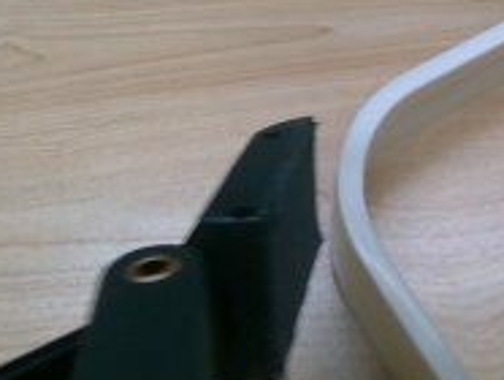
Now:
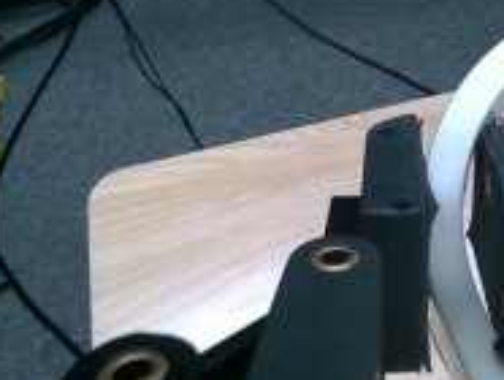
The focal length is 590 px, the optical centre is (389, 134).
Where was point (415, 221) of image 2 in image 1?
on the gripper
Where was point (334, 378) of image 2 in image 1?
on the gripper
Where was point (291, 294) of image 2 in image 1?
on the gripper
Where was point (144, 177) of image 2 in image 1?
out of view
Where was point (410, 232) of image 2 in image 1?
on the gripper
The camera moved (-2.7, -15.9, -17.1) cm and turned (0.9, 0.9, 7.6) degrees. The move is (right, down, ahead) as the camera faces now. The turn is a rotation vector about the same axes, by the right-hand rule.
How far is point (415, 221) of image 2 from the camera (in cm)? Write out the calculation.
Same point in image 1: it moves with the camera, so can't triangulate
Estimated depth: about 7.8 cm
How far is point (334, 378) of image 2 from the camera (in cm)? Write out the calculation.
Same point in image 1: it moves with the camera, so can't triangulate
Estimated depth: about 5.3 cm
